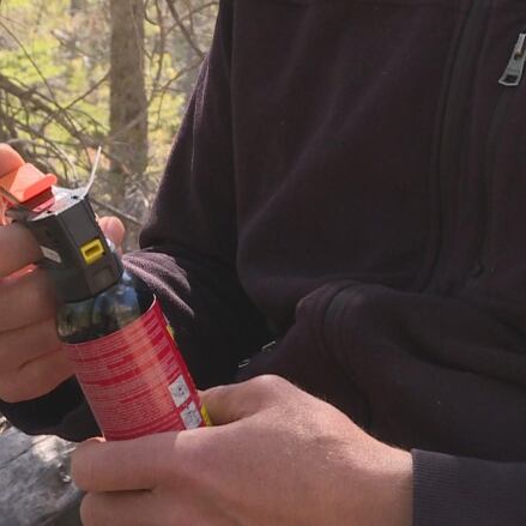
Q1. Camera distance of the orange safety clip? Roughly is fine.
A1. 777 mm.

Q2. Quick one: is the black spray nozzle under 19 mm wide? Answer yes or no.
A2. No.

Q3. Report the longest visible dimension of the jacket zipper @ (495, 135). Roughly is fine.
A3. 143 mm.

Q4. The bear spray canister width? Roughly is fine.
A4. 52 mm.

